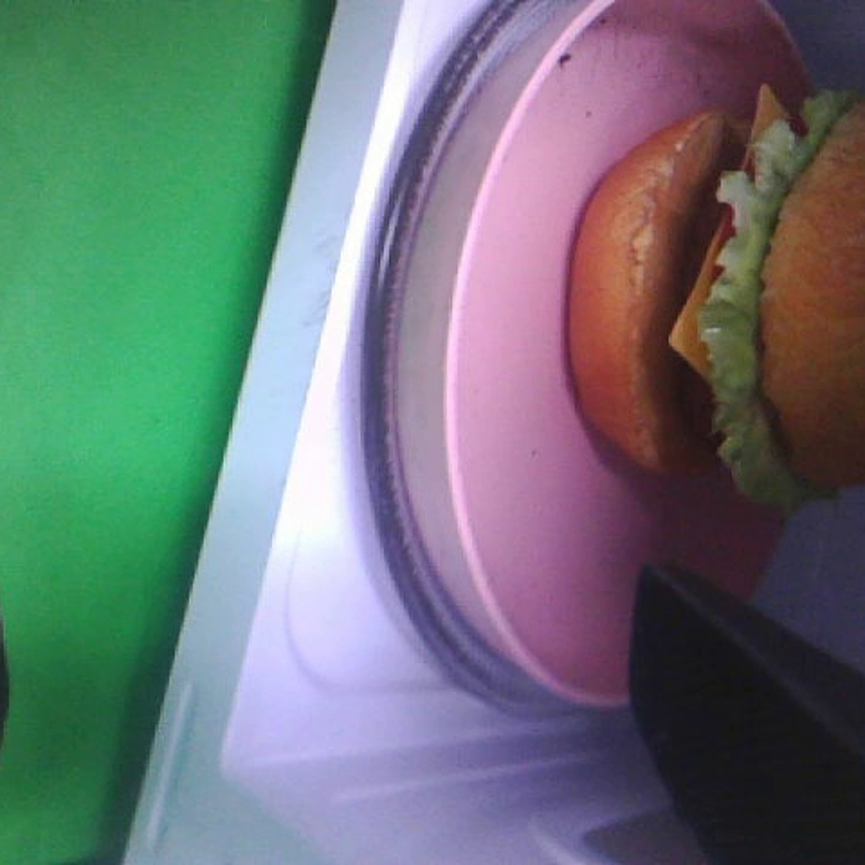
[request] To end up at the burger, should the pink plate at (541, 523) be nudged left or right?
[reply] Right
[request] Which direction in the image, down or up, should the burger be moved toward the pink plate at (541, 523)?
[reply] Down
